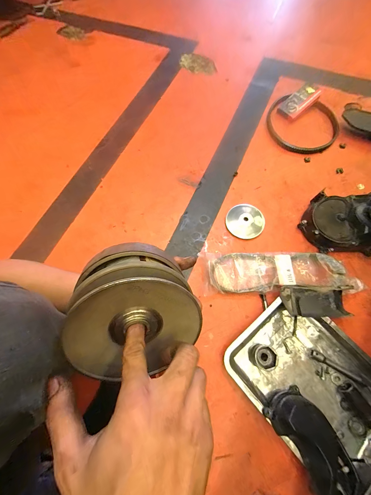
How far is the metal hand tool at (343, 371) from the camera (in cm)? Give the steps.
Edges: (309, 352), (370, 385)
True span parallel to the image plane ≈ 16.0 cm
Span in the image = √((370 − 309)² + (385 − 352)²) = 69 px
Focal length ≈ 200 px
Depth = focal length × true span ÷ span in the image = 200 × 16.0 ÷ 69 = 46.4 cm
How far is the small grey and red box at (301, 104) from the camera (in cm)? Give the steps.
Edges: (283, 115), (317, 86)
True span parallel to the image plane ≈ 16.7 cm
Span in the image = √((317 − 283)² + (115 − 86)²) = 45 px
Depth = focal length × true span ÷ span in the image = 200 × 16.7 ÷ 45 = 74.2 cm
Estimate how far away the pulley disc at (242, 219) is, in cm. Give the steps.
Edges: (225, 221), (265, 221)
True span parallel to the image plane ≈ 12.0 cm
Span in the image = 265 − 225 = 40 px
Depth = focal length × true span ÷ span in the image = 200 × 12.0 ÷ 40 = 60.0 cm
